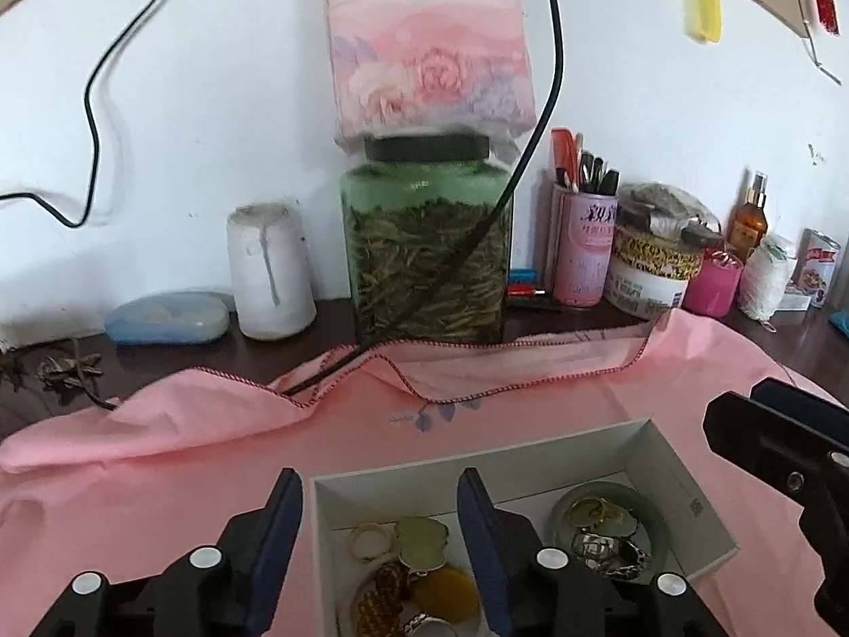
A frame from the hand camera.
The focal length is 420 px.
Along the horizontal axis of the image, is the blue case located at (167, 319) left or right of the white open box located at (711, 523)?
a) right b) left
b

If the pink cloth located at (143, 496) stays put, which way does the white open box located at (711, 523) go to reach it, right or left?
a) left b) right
a

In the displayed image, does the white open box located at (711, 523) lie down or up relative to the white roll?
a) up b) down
b

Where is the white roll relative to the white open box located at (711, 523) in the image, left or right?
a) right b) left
b

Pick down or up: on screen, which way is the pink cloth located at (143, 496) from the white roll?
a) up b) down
b

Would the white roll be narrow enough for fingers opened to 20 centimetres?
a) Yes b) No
a

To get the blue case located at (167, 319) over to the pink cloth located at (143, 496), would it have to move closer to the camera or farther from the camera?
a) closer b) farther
a

